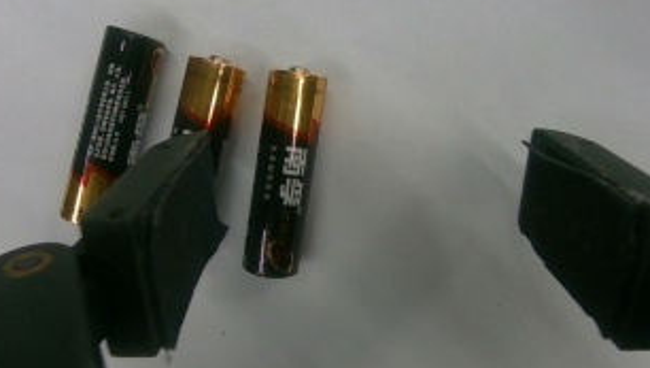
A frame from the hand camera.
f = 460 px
Input: So how far is the spot at column 94, row 196 from the spot at column 283, row 196? In cm, please. A rough figure will do. Don't use digits.
Output: five centimetres
Input: Roughly how far is the spot at column 272, row 341 from the spot at column 238, row 141 in the actual scene? In cm, please. A rough figure will do. Don't use digits.
Output: six centimetres
Input: What depth does the camera see the spot at column 79, row 73 at? In cm, please. A rough figure will do. Don't use digits.
Output: twelve centimetres
